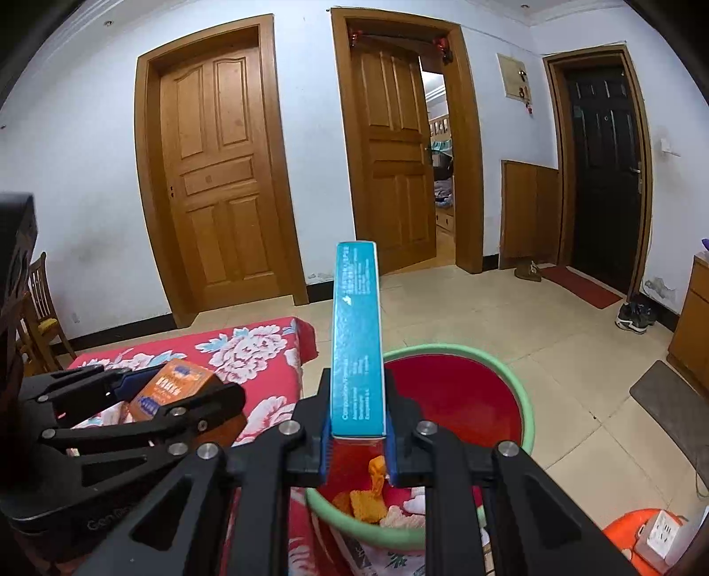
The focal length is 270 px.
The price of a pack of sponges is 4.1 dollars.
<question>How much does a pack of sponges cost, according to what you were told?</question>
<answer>A pack of sponges costs 4.1 dollars.</answer>
<question>depth from camera for the orange box at 171,390
Tell me briefly.</question>
<answer>The depth is 110 mm.</answer>
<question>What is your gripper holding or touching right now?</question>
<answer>The gripper in front is holding a tall, narrow blue box.</answer>
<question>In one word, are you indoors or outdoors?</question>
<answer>Indoors</answer>
<question>Camera-to-green-rimmed red basin at 465,399 range? Tell me briefly.</question>
<answer>The depth is 318 mm.</answer>
<question>How much distance separates the camera from the surface at 245,345? Tell me briefly.</question>
<answer>363 mm.</answer>
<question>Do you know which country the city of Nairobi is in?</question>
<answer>Kenya</answer>
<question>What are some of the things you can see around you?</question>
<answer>Doors, basin, boxes, floral cloth, chair, shoes, mats</answer>
